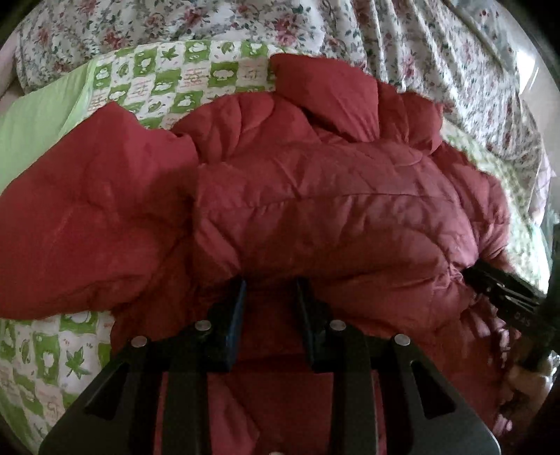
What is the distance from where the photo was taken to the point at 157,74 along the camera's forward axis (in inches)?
8.42

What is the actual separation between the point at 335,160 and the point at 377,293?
82 mm

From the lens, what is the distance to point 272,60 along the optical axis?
0.21 metres

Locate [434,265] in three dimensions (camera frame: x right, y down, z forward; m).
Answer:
(0.098, 0.022, 0.100)

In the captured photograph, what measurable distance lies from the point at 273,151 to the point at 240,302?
0.293 ft

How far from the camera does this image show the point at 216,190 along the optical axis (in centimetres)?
10.8

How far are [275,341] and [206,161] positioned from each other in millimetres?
113

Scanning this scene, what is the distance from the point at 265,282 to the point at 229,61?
0.28 meters

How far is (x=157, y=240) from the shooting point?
0.11 metres

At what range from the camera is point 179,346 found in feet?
0.21

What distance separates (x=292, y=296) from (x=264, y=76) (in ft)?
0.90

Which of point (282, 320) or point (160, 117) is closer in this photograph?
point (282, 320)

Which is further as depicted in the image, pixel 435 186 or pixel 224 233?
pixel 435 186

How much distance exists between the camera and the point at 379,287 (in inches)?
3.98

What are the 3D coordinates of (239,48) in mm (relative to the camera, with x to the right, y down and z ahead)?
(-41, -246, 217)

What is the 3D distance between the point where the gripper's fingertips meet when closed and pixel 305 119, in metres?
0.15

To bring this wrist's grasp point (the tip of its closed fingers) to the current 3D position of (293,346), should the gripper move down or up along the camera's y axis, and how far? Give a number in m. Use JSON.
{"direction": "down", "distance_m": 0.021}

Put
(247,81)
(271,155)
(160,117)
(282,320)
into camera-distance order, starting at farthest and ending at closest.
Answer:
(247,81), (160,117), (271,155), (282,320)

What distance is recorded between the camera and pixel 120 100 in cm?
20.7

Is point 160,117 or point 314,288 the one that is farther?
point 160,117

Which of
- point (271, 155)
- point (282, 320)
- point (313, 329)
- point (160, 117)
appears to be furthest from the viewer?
point (160, 117)

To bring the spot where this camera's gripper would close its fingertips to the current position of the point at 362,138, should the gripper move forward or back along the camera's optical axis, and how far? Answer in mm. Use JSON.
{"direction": "forward", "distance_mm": 67}

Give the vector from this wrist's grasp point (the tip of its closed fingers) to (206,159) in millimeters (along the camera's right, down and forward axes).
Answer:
(-41, -80, 1)

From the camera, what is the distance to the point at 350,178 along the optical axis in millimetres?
117

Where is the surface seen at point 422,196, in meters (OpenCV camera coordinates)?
(0.103, -0.022, 0.118)

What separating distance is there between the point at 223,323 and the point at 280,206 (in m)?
0.06

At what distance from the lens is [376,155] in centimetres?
13.6
